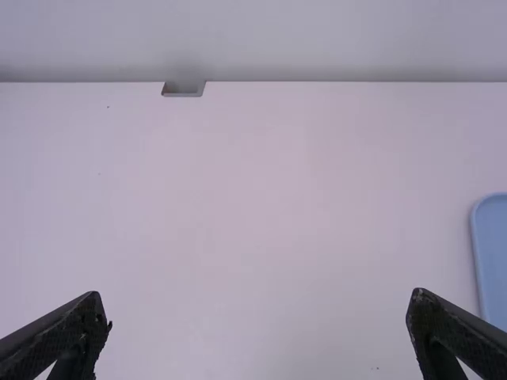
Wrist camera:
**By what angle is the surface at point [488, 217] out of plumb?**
87 deg

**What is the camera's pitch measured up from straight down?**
30 deg

